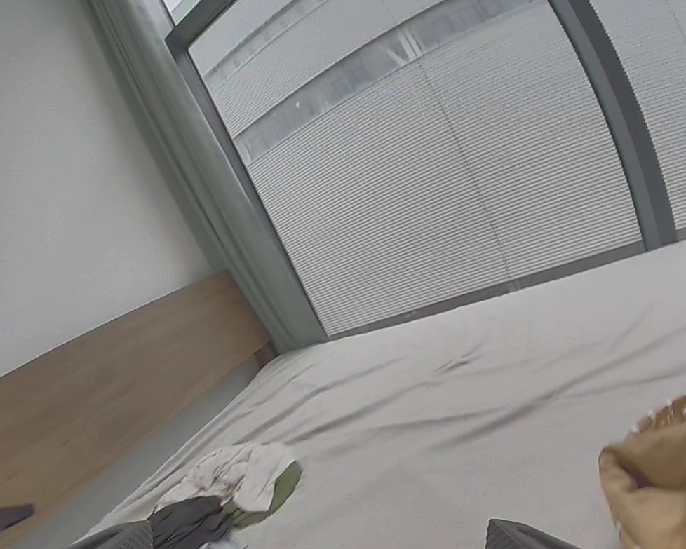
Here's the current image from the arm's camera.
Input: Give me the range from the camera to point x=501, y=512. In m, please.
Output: 0.37 meters
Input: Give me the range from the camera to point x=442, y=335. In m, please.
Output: 1.06 meters
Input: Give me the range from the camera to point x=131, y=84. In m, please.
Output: 1.48 meters
